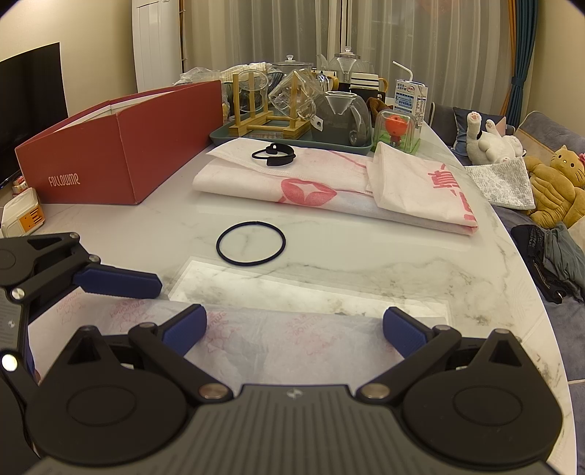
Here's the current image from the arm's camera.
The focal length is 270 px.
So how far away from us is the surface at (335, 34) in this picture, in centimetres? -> 149.9
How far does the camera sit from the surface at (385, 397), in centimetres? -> 5.3
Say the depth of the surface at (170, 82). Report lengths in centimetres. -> 158.4
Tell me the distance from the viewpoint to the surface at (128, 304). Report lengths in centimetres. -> 16.1
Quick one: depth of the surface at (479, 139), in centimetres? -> 116.8
